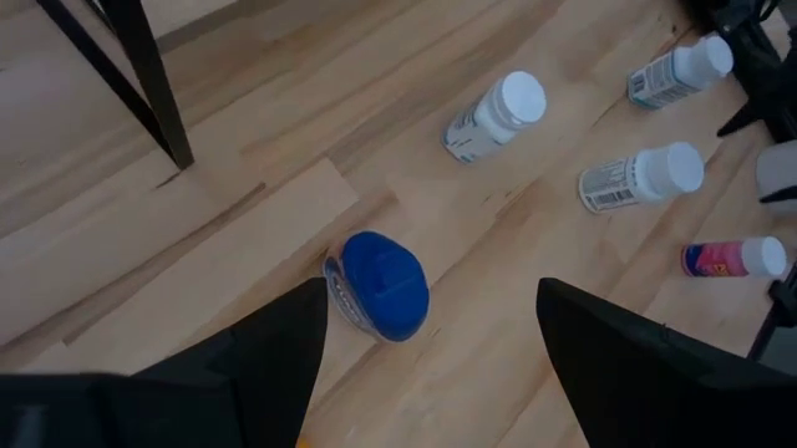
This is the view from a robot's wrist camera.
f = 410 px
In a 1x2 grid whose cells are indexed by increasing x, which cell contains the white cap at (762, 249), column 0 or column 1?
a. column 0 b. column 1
b. column 1
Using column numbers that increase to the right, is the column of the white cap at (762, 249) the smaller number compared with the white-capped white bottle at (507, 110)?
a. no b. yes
a. no
